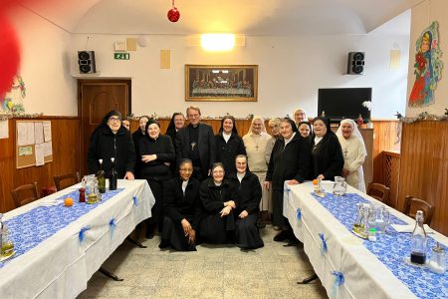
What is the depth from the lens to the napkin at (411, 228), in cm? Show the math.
Opposite edges: (393, 228), (432, 229)
Actual size across the view ~ 24.7 cm
Size in the image = sqrt((432 - 393)**2 + (229 - 228)**2) = 39 px
Focal length ~ 320 px
Distance = focal length * actual size / size in the image = 320 * 24.7 / 39 = 202.7 cm
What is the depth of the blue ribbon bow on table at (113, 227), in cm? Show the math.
Opposite edges: (111, 219), (112, 237)
Actual size across the view ~ 14.9 cm
Size in the image = sqrt((112 - 111)**2 + (237 - 219)**2) = 18 px
Distance = focal length * actual size / size in the image = 320 * 14.9 / 18 = 264.9 cm
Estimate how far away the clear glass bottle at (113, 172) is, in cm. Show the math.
Opposite edges: (113, 158), (113, 190)
Actual size across the view ~ 30.8 cm
Size in the image = 190 - 158 = 32 px
Distance = focal length * actual size / size in the image = 320 * 30.8 / 32 = 308.0 cm
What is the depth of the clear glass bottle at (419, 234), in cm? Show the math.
Opposite edges: (421, 210), (417, 265)
Actual size across the view ~ 26.4 cm
Size in the image = sqrt((421 - 417)**2 + (265 - 210)**2) = 55 px
Distance = focal length * actual size / size in the image = 320 * 26.4 / 55 = 153.6 cm
